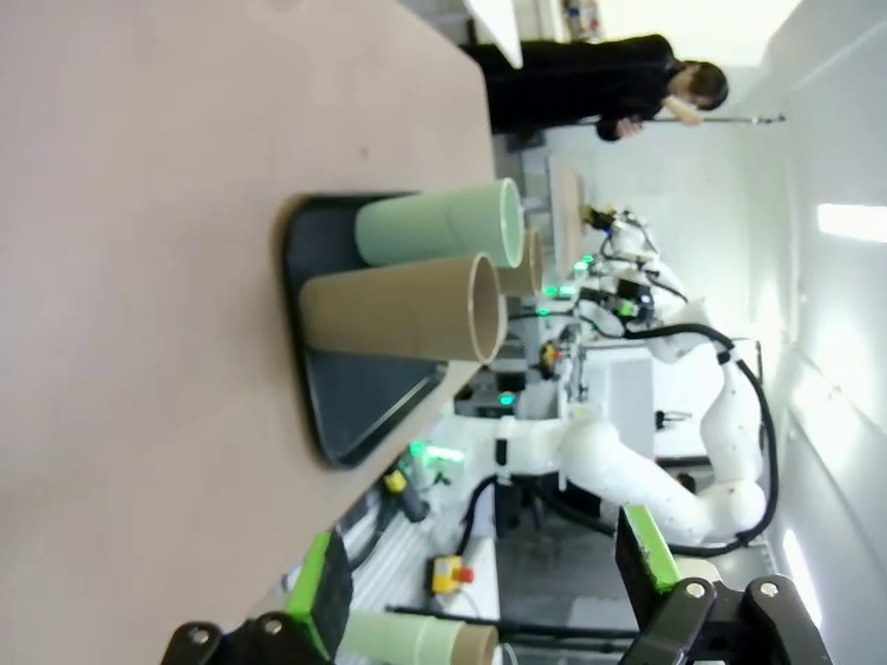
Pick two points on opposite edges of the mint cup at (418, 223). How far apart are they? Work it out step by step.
Actual size ≈ 17.7 cm
Opposite edges: (355, 223), (524, 223)
Apparent size = 524 − 355 = 169 px
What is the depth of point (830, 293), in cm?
287.7
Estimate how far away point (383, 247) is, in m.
0.500
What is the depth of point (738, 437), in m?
0.918
